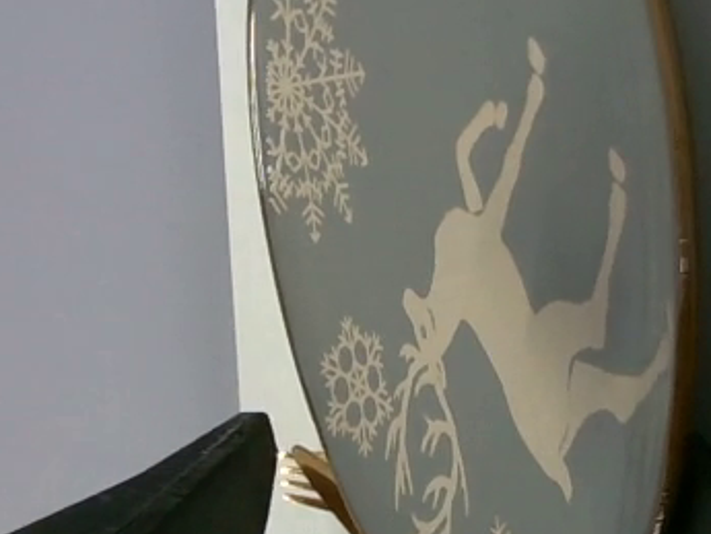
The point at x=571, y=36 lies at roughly 5 in from the camera.
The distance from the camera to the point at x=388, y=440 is 9 in.
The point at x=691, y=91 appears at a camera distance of 5 in.
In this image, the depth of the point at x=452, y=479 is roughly 8 in.
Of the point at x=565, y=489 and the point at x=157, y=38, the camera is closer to the point at x=565, y=489.
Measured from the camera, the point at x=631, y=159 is 5 in away.
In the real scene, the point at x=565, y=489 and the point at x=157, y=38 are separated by 14 in, point to point.
